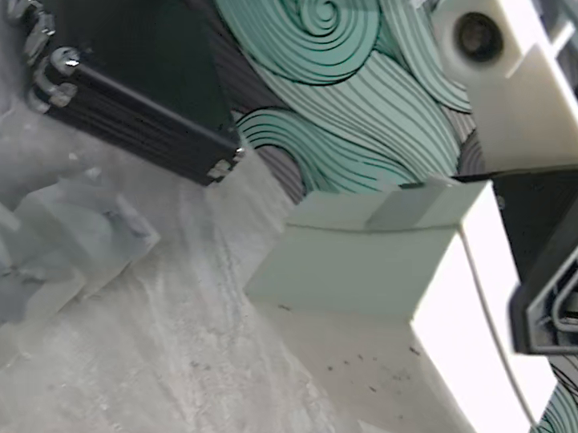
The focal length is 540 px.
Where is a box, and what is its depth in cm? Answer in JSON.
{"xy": [386, 277], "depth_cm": 14.9}
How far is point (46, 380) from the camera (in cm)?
33.8
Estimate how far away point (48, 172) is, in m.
0.440
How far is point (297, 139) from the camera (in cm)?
80.7
